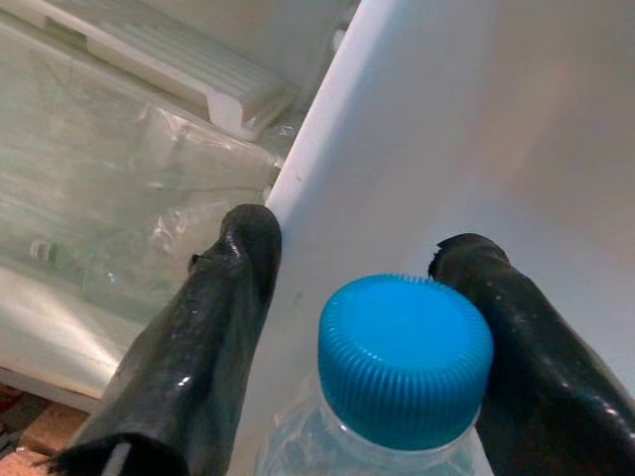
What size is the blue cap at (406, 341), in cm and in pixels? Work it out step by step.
True size ~ 2.8 cm
Opposite edges: (393, 447), (414, 278)
Apparent size = sqrt((414 - 393)**2 + (447 - 278)**2) = 170 px
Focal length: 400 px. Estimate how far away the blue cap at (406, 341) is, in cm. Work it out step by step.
Distance = focal length * true size / apparent size = 400 * 2.8 / 170 = 6.6 cm
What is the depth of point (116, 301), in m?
0.37
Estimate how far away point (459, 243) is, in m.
0.09
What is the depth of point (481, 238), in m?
0.09
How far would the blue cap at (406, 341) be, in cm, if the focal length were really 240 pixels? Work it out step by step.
Distance = focal length * true size / apparent size = 240 * 2.8 / 170 = 4.0 cm
